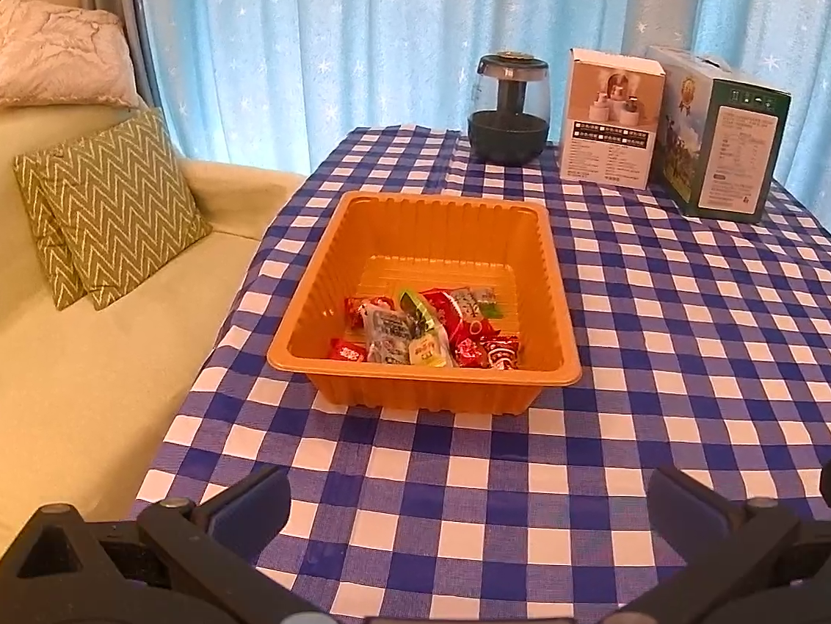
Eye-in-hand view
Give me the range from the camera to the orange plastic tray. Tell me briefly. About 0.577 m from the camera.
More than 0.1 m wide: is that true of the orange plastic tray? yes
In three-dimensional space, how far apart are the orange plastic tray at (380, 244) and the green box at (719, 141)? Tell me briefly. I get 0.465 m.
